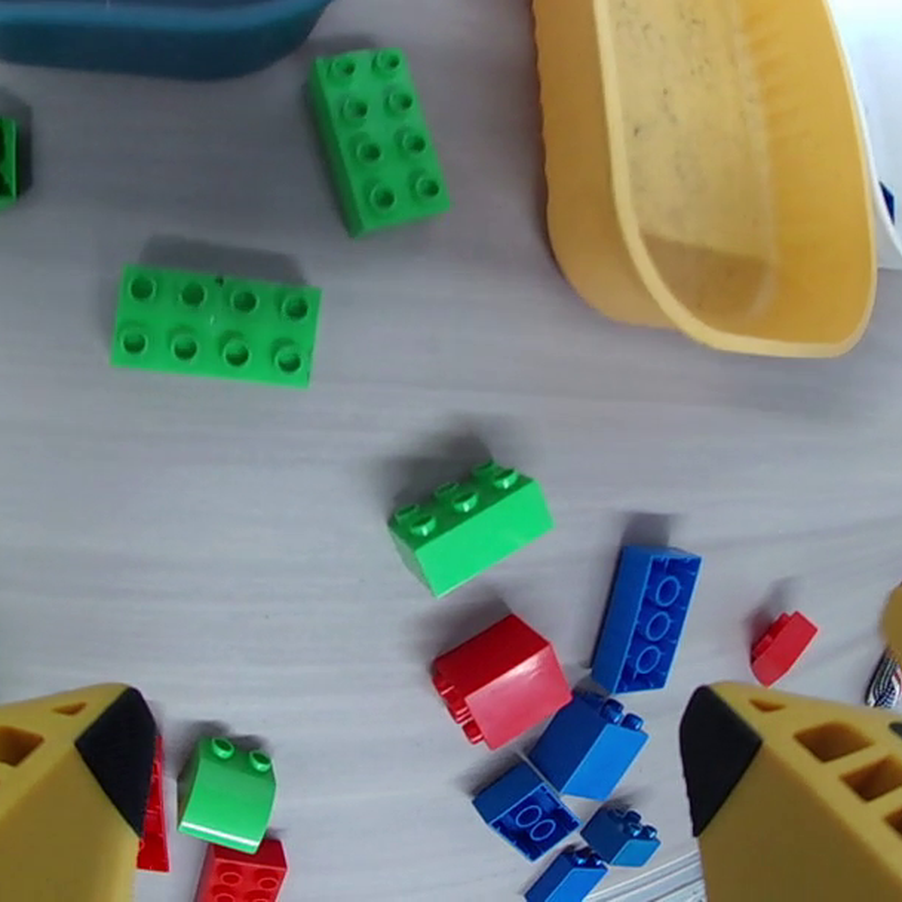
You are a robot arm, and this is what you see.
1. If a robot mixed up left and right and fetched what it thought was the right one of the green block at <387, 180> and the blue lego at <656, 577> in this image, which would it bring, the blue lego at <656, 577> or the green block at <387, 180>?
The green block.
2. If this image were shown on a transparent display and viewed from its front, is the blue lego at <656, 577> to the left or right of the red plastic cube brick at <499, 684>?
Right.
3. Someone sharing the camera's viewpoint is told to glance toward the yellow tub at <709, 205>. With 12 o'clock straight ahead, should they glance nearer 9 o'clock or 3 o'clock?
3 o'clock.
